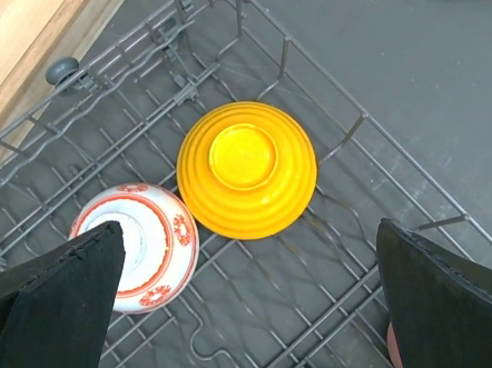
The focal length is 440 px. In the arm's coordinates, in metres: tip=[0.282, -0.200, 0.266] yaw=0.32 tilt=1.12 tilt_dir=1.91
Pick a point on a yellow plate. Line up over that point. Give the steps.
Yellow plate: pixel (247, 169)
Spot straight below the gripper: (266, 264)
Error right in the image: about -0.012 m
Error up in the image: about 0.072 m
Image right, in the arm's axes = (cos(yaw), sin(yaw)) = (cos(0.32), sin(0.32)) = (0.949, 0.315)
Image up, in the arm's axes = (-sin(yaw), cos(yaw)) = (-0.315, 0.949)
Move = error right * image right + error up * image up = -0.012 * (0.949, 0.315) + 0.072 * (-0.315, 0.949) = (-0.034, 0.065) m
Goal = tip + move = (0.282, -0.200) + (-0.034, 0.065) = (0.248, -0.135) m
Length of the move = sqrt((-0.034)^2 + 0.065^2) = 0.073 m
Already lined up (within 0.02 m)? 0.073 >= 0.02, so no
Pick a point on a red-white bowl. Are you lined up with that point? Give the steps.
Red-white bowl: pixel (161, 240)
Spot straight below the gripper: (266, 264)
Error right in the image: about -0.080 m
Error up in the image: about 0.016 m
Image right, in the arm's axes = (cos(yaw), sin(yaw)) = (cos(0.32), sin(0.32)) = (0.949, 0.315)
Image up, in the arm's axes = (-sin(yaw), cos(yaw)) = (-0.315, 0.949)
Move = error right * image right + error up * image up = -0.080 * (0.949, 0.315) + 0.016 * (-0.315, 0.949) = (-0.081, -0.010) m
Goal = tip + move = (0.282, -0.200) + (-0.081, -0.010) = (0.201, -0.210) m
Length of the move = sqrt((-0.081)^2 + (-0.010)^2) = 0.082 m
Lined up (within 0.02 m)? 0.082 >= 0.02, so no
